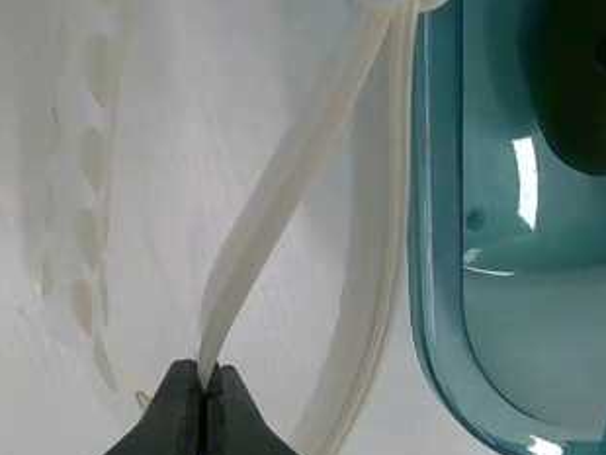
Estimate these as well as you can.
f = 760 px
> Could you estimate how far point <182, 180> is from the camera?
Close to 0.273 m.
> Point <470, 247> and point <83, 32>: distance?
0.171 m or so.
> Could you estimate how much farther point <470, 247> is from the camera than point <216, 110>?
By about 0.048 m.
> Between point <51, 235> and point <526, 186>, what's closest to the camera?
Point <51, 235>, I think.
